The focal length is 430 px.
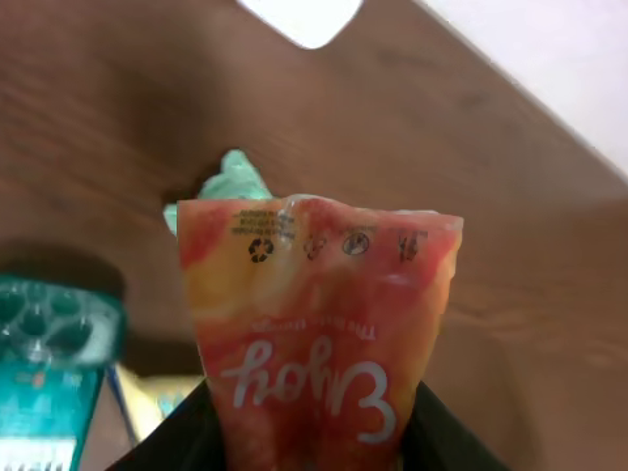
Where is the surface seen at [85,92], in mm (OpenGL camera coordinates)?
(-138, 86, -252)

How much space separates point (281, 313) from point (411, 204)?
0.352 metres

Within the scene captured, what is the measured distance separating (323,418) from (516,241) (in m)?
0.499

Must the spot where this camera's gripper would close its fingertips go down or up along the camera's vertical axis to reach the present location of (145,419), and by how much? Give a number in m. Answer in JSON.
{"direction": "down", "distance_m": 0.054}

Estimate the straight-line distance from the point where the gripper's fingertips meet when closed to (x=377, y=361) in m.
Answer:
0.030

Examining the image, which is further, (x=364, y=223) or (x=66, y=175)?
(x=66, y=175)

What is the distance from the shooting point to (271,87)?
1.092ft

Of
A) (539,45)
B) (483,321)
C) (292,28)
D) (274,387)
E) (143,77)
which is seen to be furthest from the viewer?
(539,45)

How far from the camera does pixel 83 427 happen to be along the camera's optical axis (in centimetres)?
20.0

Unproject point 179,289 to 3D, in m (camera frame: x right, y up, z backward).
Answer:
(-0.085, -0.034, -0.267)

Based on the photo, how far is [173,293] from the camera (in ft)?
0.869

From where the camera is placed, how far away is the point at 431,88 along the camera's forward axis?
455 millimetres

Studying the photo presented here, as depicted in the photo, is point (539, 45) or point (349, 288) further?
point (539, 45)

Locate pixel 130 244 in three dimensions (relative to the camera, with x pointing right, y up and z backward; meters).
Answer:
(-0.111, -0.005, -0.254)

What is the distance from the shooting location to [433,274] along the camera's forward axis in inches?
2.92

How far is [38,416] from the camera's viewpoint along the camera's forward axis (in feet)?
0.612

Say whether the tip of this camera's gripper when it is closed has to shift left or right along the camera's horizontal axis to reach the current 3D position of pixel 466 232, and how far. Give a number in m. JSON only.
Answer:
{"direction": "right", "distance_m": 0.164}

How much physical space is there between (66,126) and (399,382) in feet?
0.820

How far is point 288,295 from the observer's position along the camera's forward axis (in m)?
0.073

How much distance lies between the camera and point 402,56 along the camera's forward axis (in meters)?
0.434

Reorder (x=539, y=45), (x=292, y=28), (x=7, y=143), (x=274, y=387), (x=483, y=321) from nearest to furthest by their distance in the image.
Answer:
1. (x=274, y=387)
2. (x=7, y=143)
3. (x=292, y=28)
4. (x=483, y=321)
5. (x=539, y=45)

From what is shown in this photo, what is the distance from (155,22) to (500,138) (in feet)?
1.353

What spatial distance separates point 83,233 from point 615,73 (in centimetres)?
61.8

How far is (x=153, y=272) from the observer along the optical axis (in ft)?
0.852

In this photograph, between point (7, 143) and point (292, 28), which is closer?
point (7, 143)

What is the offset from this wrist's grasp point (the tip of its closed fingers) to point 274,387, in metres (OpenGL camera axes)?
(-0.004, 0.008, 0.024)

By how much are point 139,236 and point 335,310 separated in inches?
8.49
